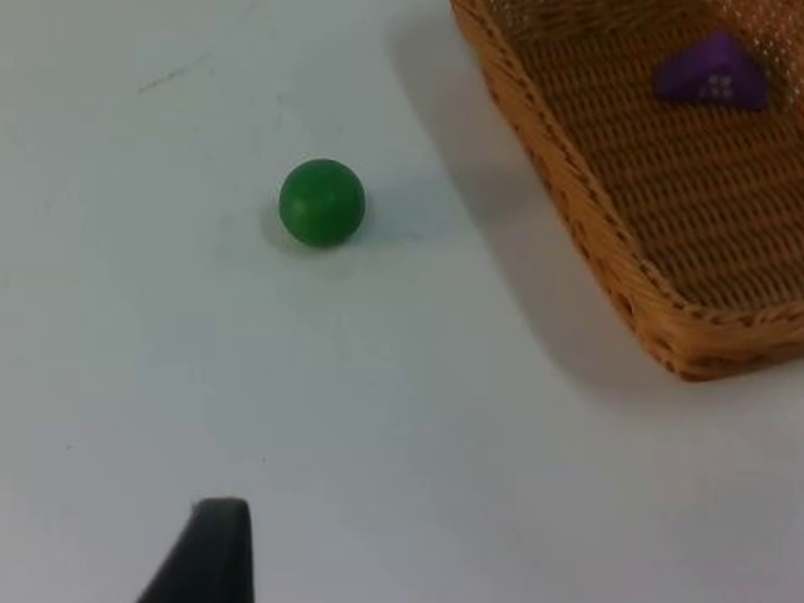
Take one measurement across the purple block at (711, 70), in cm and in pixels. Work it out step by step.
Physical size: about 4.0 cm
Opposite edges: (708, 103), (716, 32)
Apparent size = sqrt((716 - 708)^2 + (103 - 32)^2) = 71 px
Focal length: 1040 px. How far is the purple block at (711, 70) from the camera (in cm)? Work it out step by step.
Distance from the camera = focal length * physical size / apparent size = 1040 * 4.0 / 71 = 58.6 cm
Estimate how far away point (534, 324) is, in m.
0.505
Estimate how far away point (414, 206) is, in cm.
55.9
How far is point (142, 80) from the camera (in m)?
0.638
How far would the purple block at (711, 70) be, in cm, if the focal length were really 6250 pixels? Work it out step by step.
Distance from the camera = focal length * physical size / apparent size = 6250 * 4.0 / 71 = 352.1 cm
